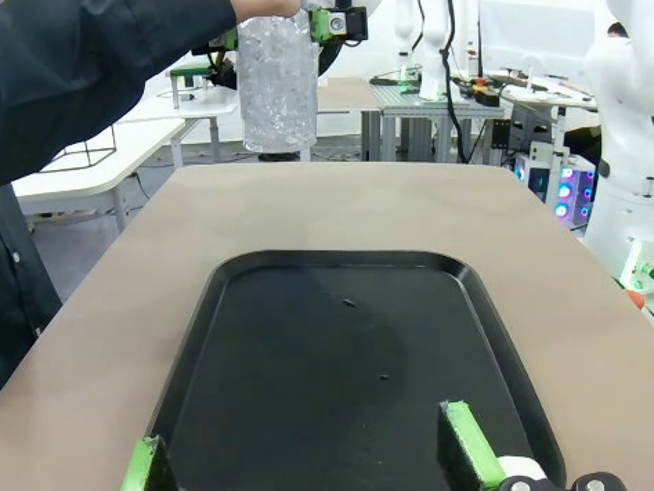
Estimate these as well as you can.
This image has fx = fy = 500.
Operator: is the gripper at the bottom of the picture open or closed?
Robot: it's open, with its two green-edged fingers spread apart.
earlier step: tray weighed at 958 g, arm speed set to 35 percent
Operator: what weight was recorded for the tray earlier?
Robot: the tray was recorded at 958 g.
Operator: Of the two, the spot at (588, 459) and the tray near (354, 396), which one is farther back?
Robot: tray near (354, 396)
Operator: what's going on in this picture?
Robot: a robot gripper's camera looks over a black tray on a tan table, while someone's dark-sleeved arm reaches in near a clear, textured container in a room with white robot arms and desks.
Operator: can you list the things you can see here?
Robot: there's a black tray, a tan table, green and black gripper fingers, a clear textured container, a person's arm, white robot arms, white tables and a computer with glowing fans.
